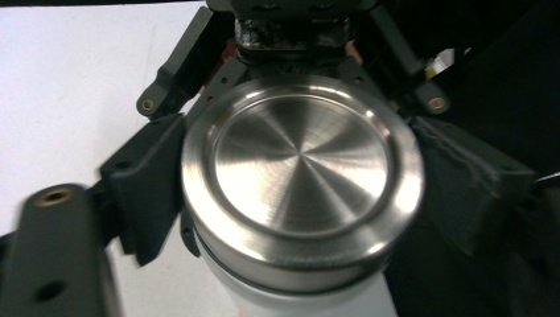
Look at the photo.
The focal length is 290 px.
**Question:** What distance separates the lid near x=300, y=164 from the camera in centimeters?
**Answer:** 8.3 cm

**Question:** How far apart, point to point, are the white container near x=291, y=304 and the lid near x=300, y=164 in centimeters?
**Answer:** 3.8 cm

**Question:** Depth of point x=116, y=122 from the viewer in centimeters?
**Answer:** 29.5 cm

